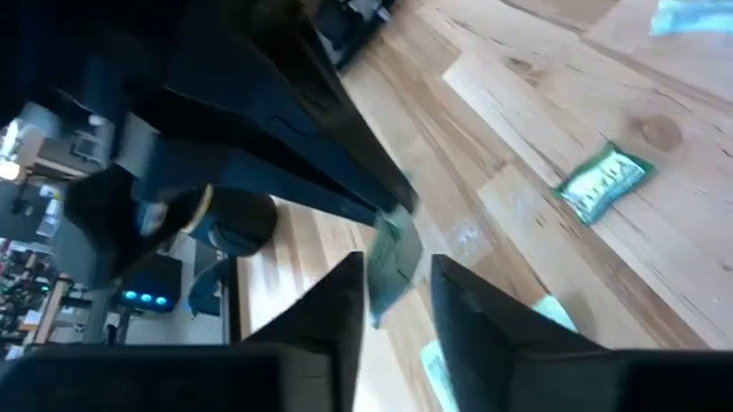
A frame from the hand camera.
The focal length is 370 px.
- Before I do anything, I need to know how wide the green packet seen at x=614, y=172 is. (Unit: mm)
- approximately 31 millimetres
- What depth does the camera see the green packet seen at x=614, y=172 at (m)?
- approximately 0.223 metres
